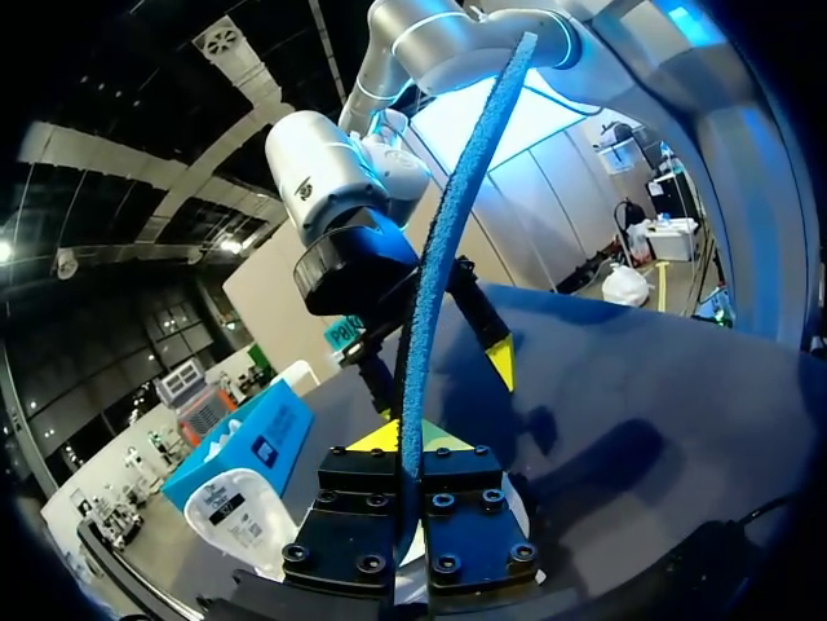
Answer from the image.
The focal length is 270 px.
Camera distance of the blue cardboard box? About 52.0 centimetres
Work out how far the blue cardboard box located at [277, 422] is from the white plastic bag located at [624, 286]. About 183.7 centimetres
